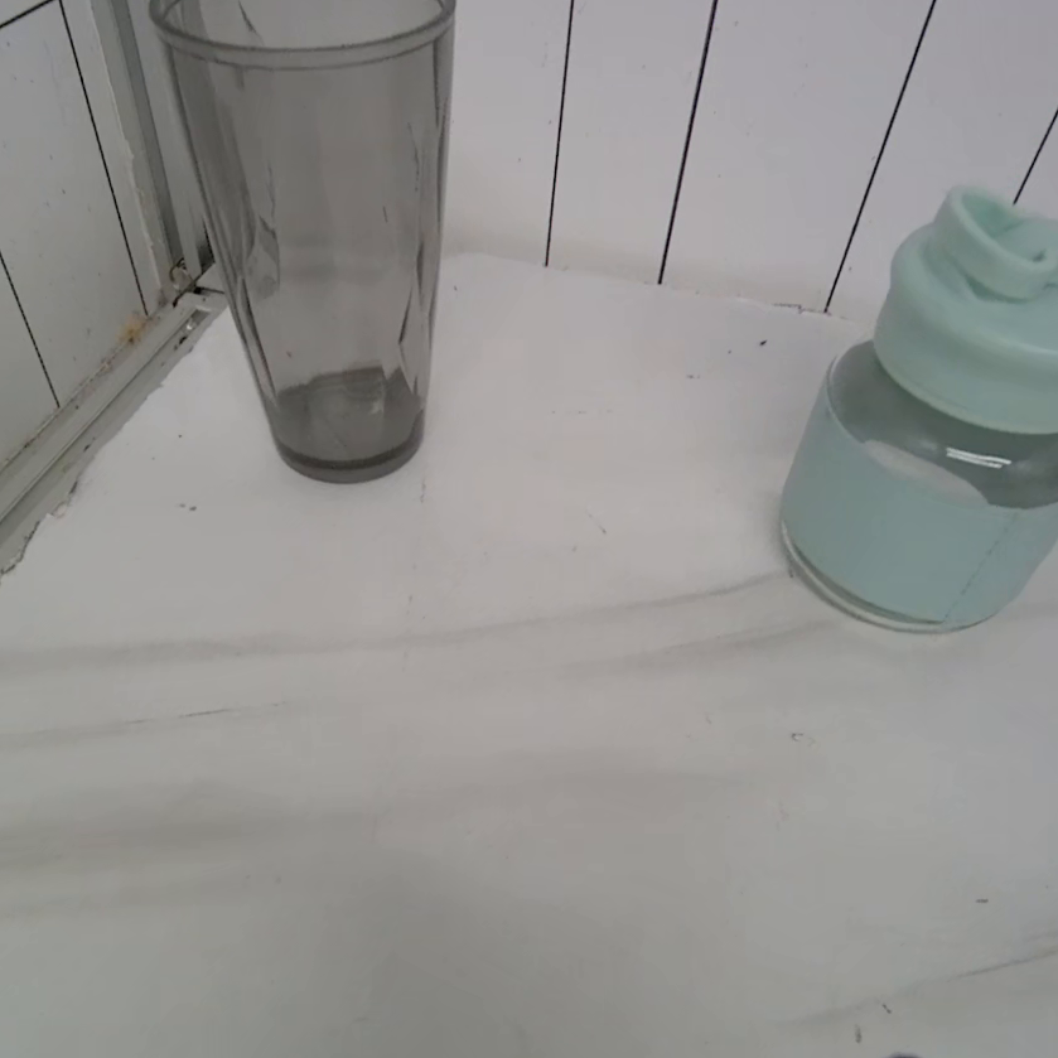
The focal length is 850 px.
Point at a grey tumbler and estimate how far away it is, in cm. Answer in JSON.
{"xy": [319, 221], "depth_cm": 24.5}
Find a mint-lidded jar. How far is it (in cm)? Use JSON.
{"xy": [962, 421], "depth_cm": 22.4}
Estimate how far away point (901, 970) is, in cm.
20.1
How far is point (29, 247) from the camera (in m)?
0.39
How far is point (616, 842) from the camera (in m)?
0.22
